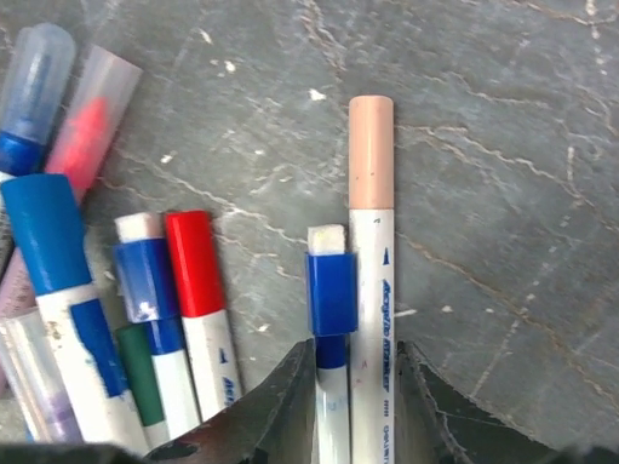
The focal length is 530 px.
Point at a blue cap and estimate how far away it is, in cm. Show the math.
Location: (45, 218)
Edge pixels: (32, 174), (64, 288)
Apparent size = √((64 - 32)² + (288 - 174)²) = 118 px
Actual size ≈ 3.1 cm
Distance from the camera = focal length × actual size / apparent size = 530 × 3.1 / 118 = 13.9 cm
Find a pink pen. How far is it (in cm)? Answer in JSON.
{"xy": [109, 78], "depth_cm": 14.3}
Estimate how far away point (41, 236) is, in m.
0.137
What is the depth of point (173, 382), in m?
0.154
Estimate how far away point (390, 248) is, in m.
0.150
